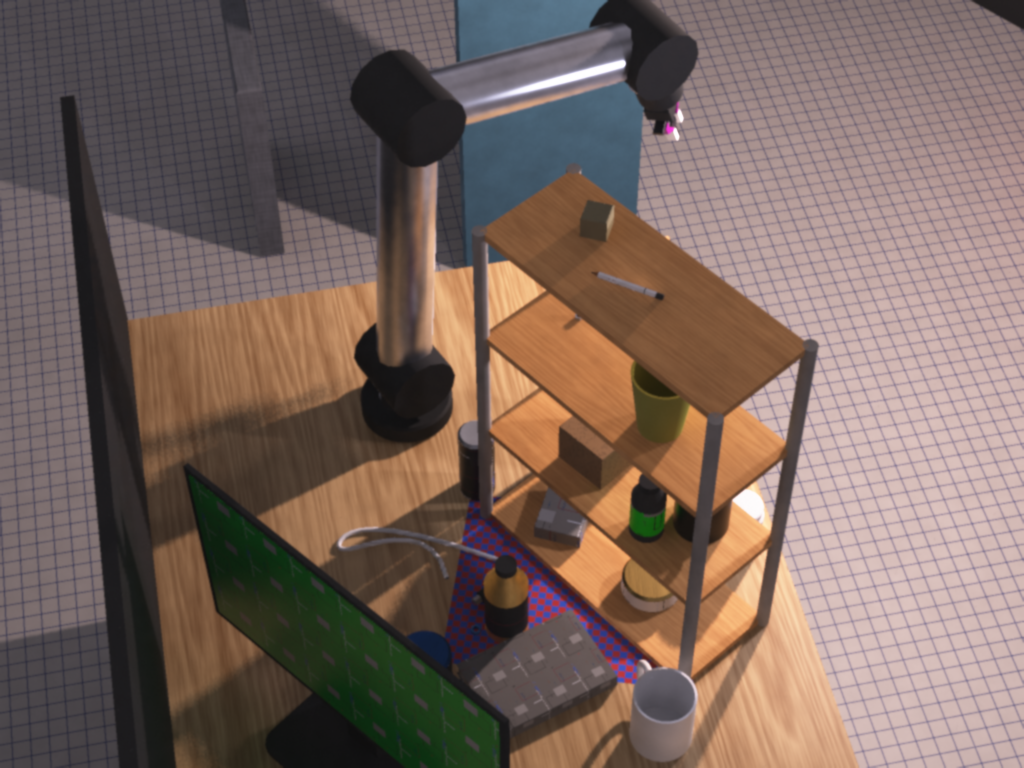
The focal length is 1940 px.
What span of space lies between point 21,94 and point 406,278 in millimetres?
2289

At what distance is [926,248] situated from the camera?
4329 millimetres

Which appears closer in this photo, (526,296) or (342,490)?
(342,490)

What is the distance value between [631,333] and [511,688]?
0.61 m

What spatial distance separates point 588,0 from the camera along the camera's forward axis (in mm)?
3757

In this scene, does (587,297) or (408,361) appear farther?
(408,361)

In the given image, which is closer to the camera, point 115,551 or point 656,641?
point 115,551

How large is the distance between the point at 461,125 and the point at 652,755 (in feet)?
2.85

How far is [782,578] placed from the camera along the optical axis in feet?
9.09

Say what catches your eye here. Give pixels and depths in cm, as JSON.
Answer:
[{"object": "bottle", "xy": [506, 600], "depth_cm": 262.0}, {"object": "monitor", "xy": [338, 657], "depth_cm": 241.9}]

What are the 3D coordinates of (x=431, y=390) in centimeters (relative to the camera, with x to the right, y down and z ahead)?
(-11.9, 1.0, 287.2)

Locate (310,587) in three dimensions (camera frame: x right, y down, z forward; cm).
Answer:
(-24.3, 24.5, 233.9)

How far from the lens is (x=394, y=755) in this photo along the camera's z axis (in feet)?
8.18

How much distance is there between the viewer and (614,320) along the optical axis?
2289 mm

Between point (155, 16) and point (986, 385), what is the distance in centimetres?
223.6

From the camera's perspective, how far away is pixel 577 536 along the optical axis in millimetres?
2772

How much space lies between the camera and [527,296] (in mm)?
3116

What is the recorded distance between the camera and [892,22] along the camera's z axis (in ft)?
15.80
